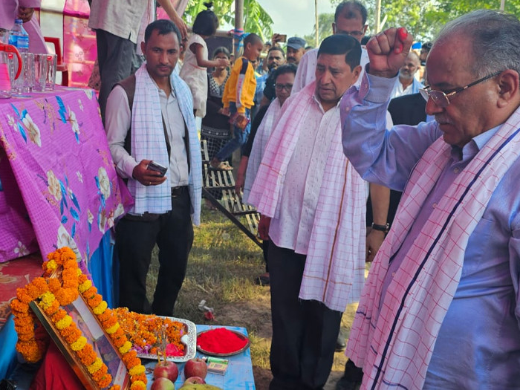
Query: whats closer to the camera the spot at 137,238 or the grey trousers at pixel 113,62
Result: the spot at 137,238
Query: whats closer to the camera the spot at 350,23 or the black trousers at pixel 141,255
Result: the black trousers at pixel 141,255
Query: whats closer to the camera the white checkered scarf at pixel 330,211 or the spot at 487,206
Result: the spot at 487,206
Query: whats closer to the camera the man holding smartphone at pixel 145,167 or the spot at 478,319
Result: the spot at 478,319
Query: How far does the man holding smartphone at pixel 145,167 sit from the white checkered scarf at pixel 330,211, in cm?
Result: about 68.4 centimetres
